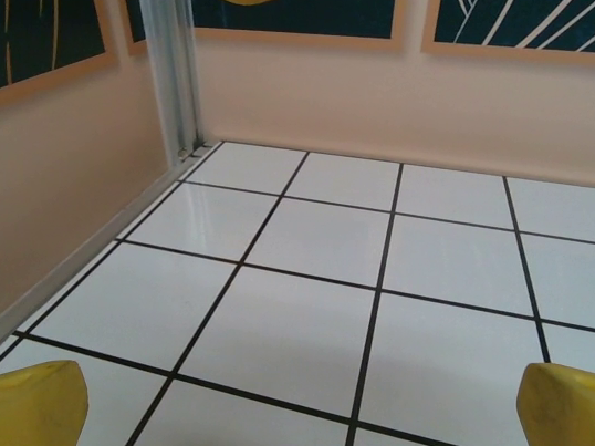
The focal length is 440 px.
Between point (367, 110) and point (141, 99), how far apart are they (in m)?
0.25

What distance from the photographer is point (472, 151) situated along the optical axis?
0.47m

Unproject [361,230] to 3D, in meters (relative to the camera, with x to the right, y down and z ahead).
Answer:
(0.051, 0.006, 0.353)

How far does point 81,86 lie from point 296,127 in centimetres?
23.3

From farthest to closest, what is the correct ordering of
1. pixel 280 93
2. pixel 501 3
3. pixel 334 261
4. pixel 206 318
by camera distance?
1. pixel 280 93
2. pixel 501 3
3. pixel 334 261
4. pixel 206 318

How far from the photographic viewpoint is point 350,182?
421 mm

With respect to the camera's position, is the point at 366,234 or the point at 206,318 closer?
the point at 206,318

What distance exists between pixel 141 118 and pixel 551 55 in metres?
0.41

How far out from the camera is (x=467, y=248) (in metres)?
0.33

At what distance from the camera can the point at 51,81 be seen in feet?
1.15

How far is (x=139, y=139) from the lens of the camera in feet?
1.55

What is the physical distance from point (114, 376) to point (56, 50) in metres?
0.27

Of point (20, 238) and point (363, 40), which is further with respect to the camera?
point (363, 40)

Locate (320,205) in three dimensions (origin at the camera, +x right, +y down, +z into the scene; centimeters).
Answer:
(2.0, -1.6, 38.6)

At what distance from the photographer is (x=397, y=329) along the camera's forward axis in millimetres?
266

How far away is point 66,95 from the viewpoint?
368 millimetres

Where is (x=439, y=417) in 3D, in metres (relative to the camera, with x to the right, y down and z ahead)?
(0.071, 0.097, 0.217)

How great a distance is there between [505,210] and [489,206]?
14mm

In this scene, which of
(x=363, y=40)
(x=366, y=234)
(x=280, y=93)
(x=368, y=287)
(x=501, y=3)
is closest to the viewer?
(x=368, y=287)

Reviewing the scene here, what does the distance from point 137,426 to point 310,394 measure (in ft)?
0.29

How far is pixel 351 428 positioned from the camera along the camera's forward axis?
21.2 cm

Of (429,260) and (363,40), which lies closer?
(429,260)

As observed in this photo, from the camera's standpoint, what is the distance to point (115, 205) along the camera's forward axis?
439 millimetres
